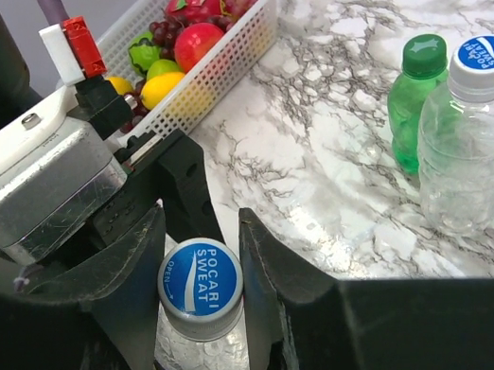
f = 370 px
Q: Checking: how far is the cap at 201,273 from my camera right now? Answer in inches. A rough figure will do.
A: 5 in
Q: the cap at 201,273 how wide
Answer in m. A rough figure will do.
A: 0.03 m
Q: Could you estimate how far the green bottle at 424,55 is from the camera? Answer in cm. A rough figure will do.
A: 28 cm
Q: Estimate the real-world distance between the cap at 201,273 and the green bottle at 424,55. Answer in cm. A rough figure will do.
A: 26 cm
